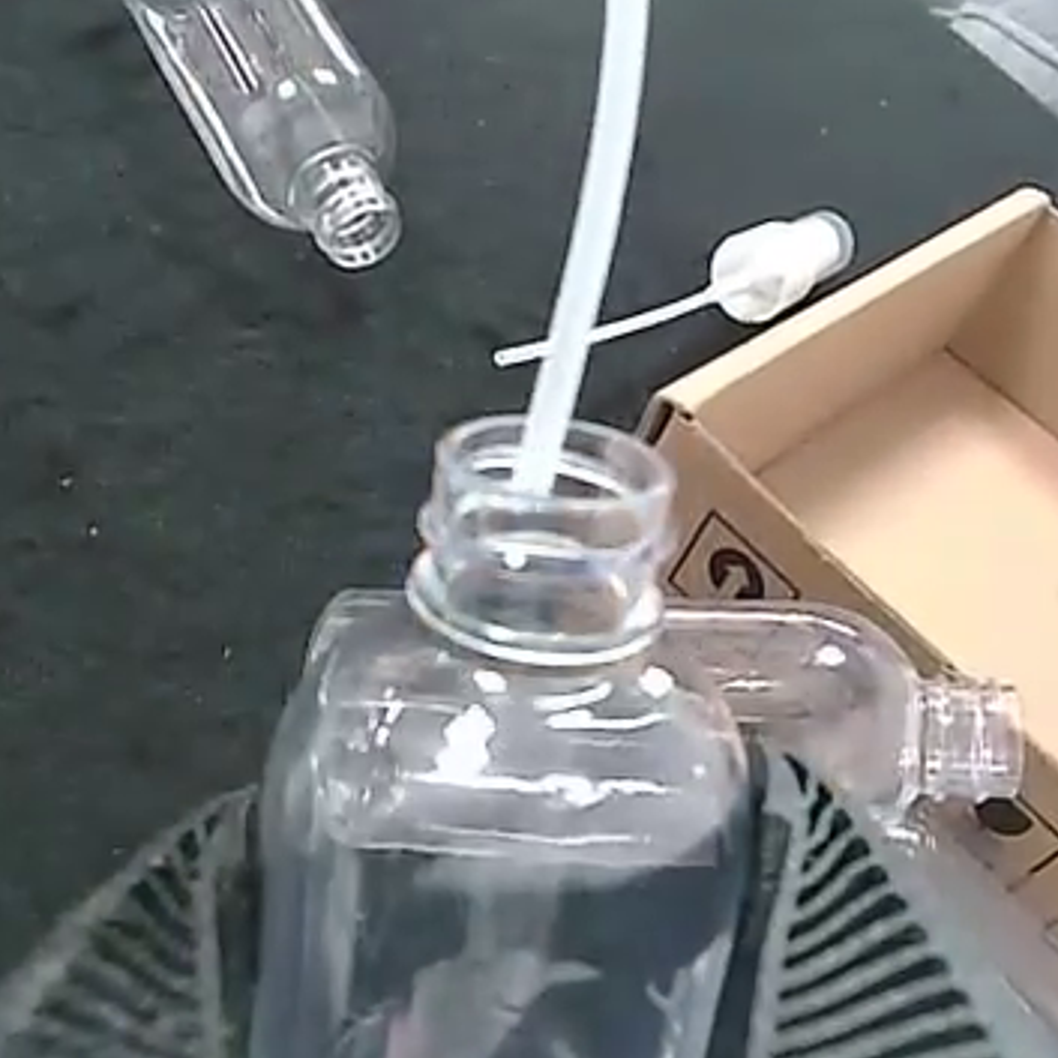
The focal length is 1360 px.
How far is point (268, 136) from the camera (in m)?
0.299
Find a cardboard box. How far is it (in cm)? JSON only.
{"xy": [999, 451], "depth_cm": 34.1}
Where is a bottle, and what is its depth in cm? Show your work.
Position in the image: (289, 112)
Endpoints: (188, 113), (333, 28)
Apparent size = sqrt((333 - 188)^2 + (113 - 28)^2) = 168 px
Physical size ≈ 3.8 cm
Depth = focal length * physical size / apparent size = 1360 * 3.8 / 168 = 30.8 cm
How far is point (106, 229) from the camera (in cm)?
28.9
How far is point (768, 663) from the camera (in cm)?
20.5
